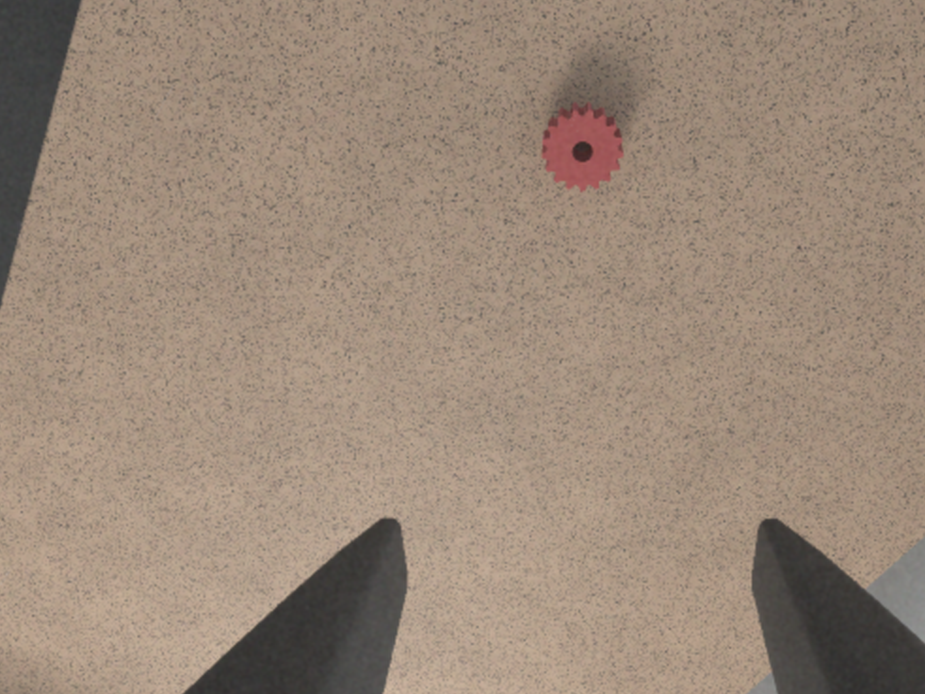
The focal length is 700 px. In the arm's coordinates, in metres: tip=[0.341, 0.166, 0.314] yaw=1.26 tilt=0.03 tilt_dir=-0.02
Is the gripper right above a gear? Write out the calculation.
Gear: at (588, 159)
Where the gripper would land: (572, 139)
Gap right in the picture ≈ 0.009 m
Gap up in the picture ≈ -0.006 m
Picture right, in the arm's axes = (cos(yaw), sin(yaw)) = (cos(1.26), sin(1.26)) = (0.306, 0.952)
Picture up, in the arm's axes = (-sin(yaw), cos(yaw)) = (-0.952, 0.306)
Move = gap right * picture right + gap up * picture up = 0.009 * (0.306, 0.952) + (-0.006) * (-0.952, 0.306) = (0.008, 0.007) m
New position = tip + move = (0.341, 0.166) + (0.008, 0.007) = (0.349, 0.173) m
Length of the move = sqrt(0.008^2 + 0.007^2) = 0.011 m
Lined up (within 0.02 m)? 0.011 < 0.02, so yes
